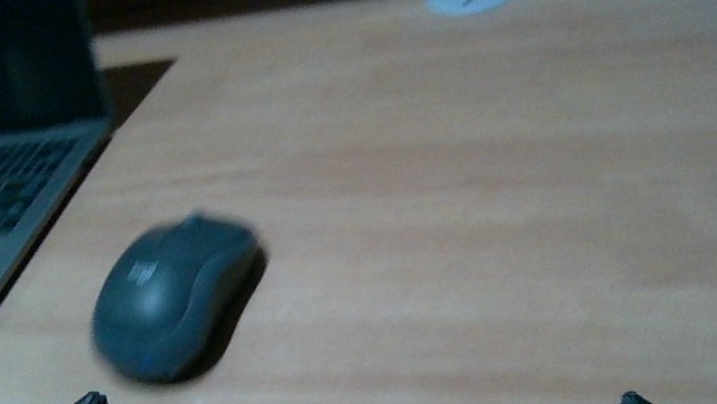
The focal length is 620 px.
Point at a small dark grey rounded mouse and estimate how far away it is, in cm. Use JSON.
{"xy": [174, 302], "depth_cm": 25.6}
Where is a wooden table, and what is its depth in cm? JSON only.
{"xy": [509, 210], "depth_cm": 32.1}
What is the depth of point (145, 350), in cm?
25.3
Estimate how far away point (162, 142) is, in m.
0.437
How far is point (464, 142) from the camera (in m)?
0.374
